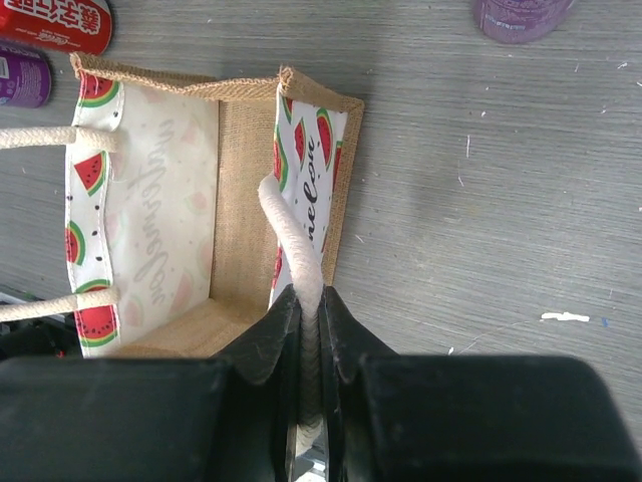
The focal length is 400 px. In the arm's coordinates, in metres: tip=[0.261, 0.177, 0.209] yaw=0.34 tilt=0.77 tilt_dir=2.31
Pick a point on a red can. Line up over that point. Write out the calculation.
Red can: at (67, 25)
Spot straight below the gripper: (397, 227)
Offset right in the picture: about -0.282 m
Offset up in the picture: about 0.175 m
Picture right, in the arm's axes = (cos(yaw), sin(yaw)) = (cos(0.34), sin(0.34)) = (0.943, 0.333)
Picture up, in the arm's axes = (-sin(yaw), cos(yaw)) = (-0.333, 0.943)
Move = offset right * picture right + offset up * picture up = -0.282 * (0.943, 0.333) + 0.175 * (-0.333, 0.943) = (-0.324, 0.071) m
Target = tip + move = (0.261, 0.177) + (-0.324, 0.071) = (-0.063, 0.248) m
Length of the move = sqrt((-0.324)^2 + 0.071^2) = 0.332 m
Lined up before the move (within 0.02 m)? 0.332 >= 0.02, so no
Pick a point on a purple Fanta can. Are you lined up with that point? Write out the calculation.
Purple Fanta can: at (509, 20)
Spot straight below the gripper: (397, 227)
Offset right in the picture: about 0.071 m
Offset up in the picture: about 0.131 m
Picture right, in the arm's axes = (cos(yaw), sin(yaw)) = (cos(0.34), sin(0.34)) = (0.943, 0.333)
Picture up, in the arm's axes = (-sin(yaw), cos(yaw)) = (-0.333, 0.943)
Move = offset right * picture right + offset up * picture up = 0.071 * (0.943, 0.333) + 0.131 * (-0.333, 0.943) = (0.023, 0.147) m
Target = tip + move = (0.261, 0.177) + (0.023, 0.147) = (0.284, 0.324) m
Length of the move = sqrt(0.023^2 + 0.147^2) = 0.149 m
Lined up (within 0.02 m)? 0.149 >= 0.02, so no
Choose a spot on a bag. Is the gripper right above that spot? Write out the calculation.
Bag: at (173, 251)
Spot straight below the gripper: (397, 227)
Offset right in the picture: about -0.179 m
Offset up in the picture: about -0.020 m
Picture right, in the arm's axes = (cos(yaw), sin(yaw)) = (cos(0.34), sin(0.34)) = (0.943, 0.333)
Picture up, in the arm's axes = (-sin(yaw), cos(yaw)) = (-0.333, 0.943)
Move = offset right * picture right + offset up * picture up = -0.179 * (0.943, 0.333) + (-0.020) * (-0.333, 0.943) = (-0.162, -0.078) m
Target = tip + move = (0.261, 0.177) + (-0.162, -0.078) = (0.099, 0.099) m
Length of the move = sqrt((-0.162)^2 + (-0.078)^2) = 0.180 m
Lined up (within 0.02 m)? 0.180 >= 0.02, so no
